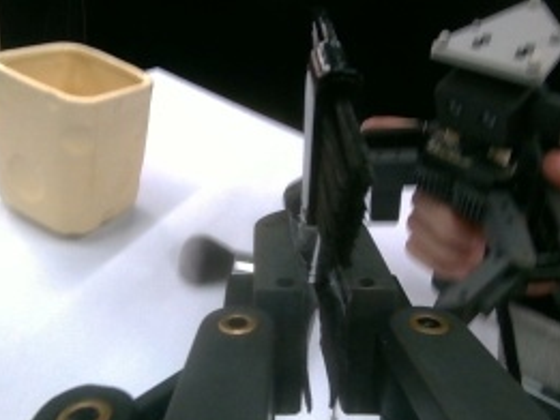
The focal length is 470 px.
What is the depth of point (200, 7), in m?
1.000
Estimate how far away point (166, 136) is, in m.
0.494
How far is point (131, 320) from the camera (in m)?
0.289
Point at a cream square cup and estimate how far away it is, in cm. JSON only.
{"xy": [99, 133], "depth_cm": 29.0}
